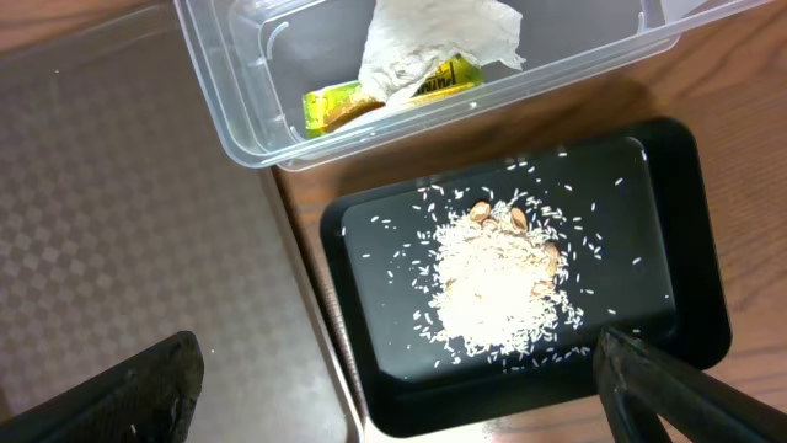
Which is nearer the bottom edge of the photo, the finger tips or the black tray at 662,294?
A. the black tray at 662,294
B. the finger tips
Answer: B
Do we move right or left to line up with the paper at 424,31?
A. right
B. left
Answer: A
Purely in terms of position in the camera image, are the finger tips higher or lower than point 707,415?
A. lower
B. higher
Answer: B
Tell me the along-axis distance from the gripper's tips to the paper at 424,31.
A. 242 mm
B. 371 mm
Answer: A
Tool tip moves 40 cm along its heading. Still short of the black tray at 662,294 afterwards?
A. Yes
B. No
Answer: B
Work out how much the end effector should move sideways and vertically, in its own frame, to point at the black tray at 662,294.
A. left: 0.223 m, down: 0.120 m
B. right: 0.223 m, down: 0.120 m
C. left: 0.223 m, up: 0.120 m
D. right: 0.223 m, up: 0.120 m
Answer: B
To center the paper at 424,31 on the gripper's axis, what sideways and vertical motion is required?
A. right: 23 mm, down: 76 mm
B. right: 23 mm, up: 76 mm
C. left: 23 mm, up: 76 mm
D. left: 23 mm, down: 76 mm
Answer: B
